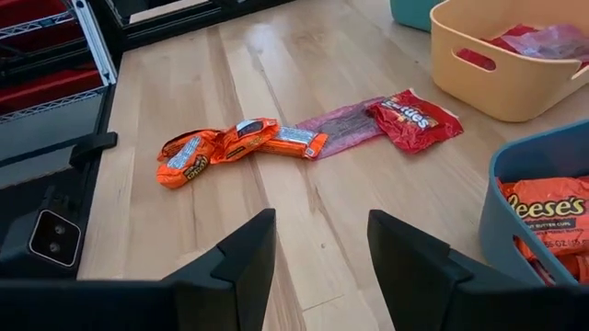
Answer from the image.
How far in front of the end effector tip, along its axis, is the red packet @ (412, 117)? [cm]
21.0
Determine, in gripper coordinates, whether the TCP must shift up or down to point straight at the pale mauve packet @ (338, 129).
down
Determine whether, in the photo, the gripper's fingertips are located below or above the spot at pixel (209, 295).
Above
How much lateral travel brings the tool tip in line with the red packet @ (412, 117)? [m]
right 0.109
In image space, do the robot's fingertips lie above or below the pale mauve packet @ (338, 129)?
Below
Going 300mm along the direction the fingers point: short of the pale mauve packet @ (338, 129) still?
No
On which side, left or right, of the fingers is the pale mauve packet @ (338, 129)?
right
